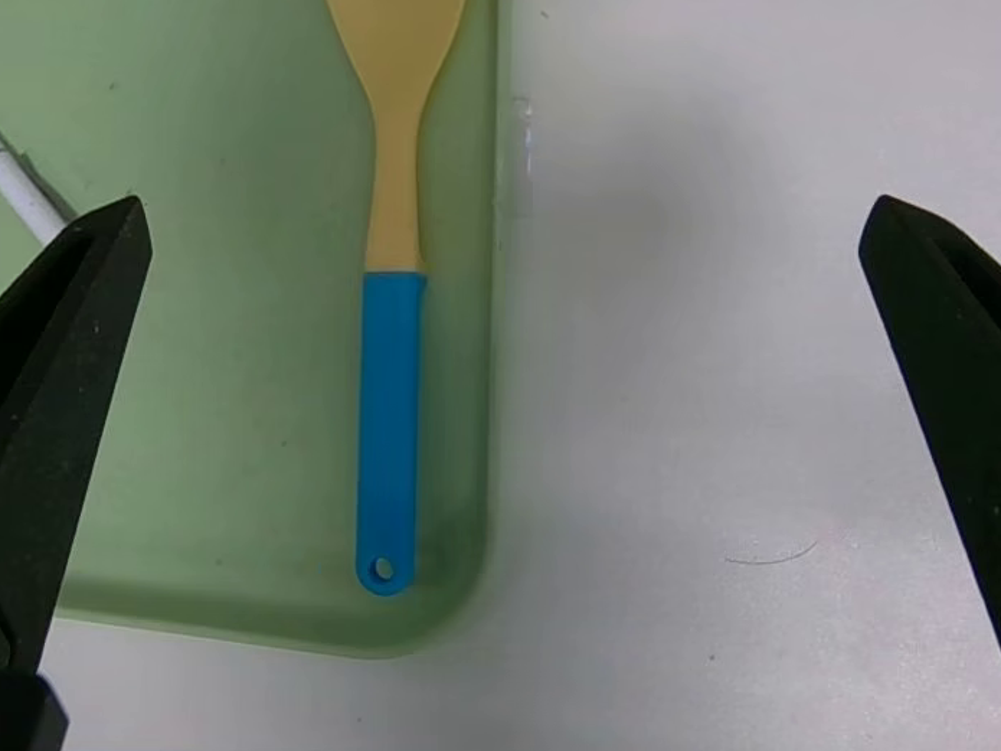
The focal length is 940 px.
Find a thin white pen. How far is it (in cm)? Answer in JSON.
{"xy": [0, 166], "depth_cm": 26.5}
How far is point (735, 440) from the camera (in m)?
0.224
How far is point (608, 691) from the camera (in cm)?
22.9
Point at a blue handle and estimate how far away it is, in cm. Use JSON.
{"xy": [391, 289], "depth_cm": 22.9}
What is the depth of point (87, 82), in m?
0.268
